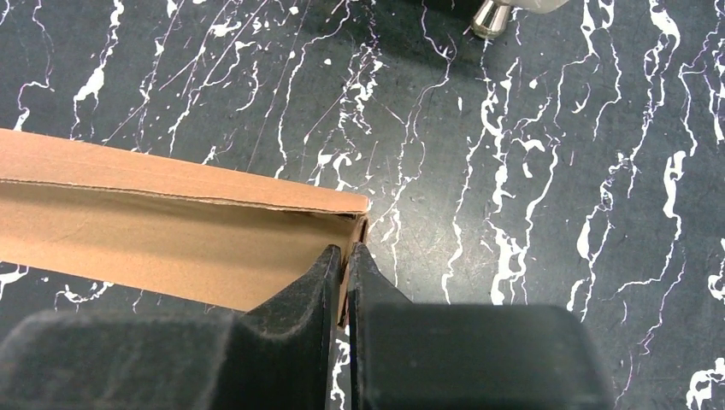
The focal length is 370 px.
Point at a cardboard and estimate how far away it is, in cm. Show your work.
Location: (204, 234)
Endpoints: (161, 292), (186, 162)
Span in the image = √((186 − 161)² + (292 − 162)²) = 132 px
True span ≈ 5.8 cm
Depth = focal length × true span / span in the image = 370 × 5.8 / 132 = 16.3 cm
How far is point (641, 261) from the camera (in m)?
0.264
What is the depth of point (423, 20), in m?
0.281
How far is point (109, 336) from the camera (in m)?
0.031
